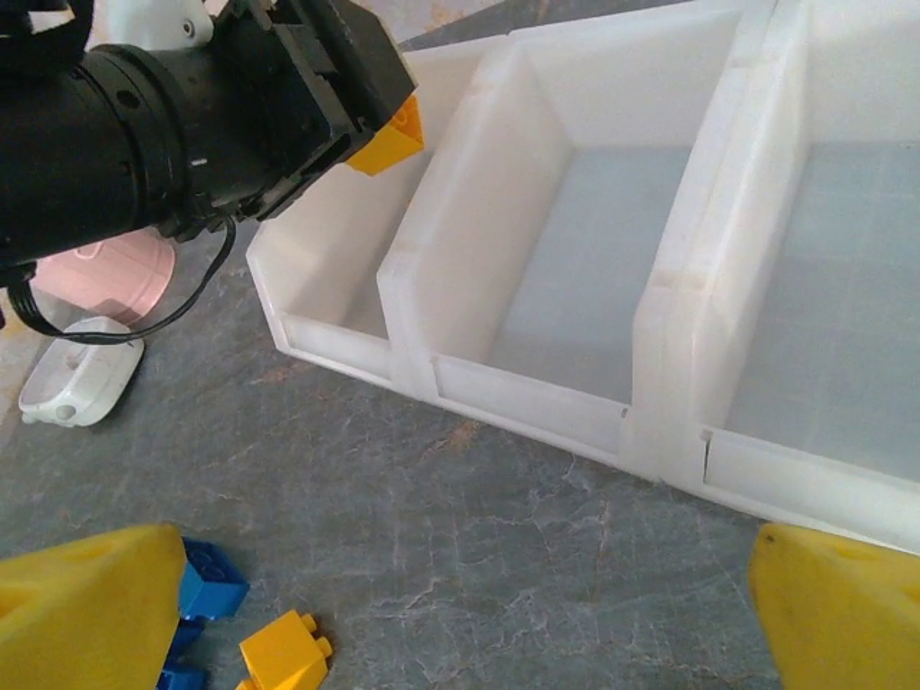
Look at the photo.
In photo terms, if a rope tied to the blue brick at column 209, row 590 is pulled leftwards, does the blue brick at column 209, row 590 move toward the centre or away from the centre?
Answer: away from the centre
Hit the yellow brick at column 285, row 654 from its left side, as seen in the image: would it move toward the picture's middle?
Answer: yes
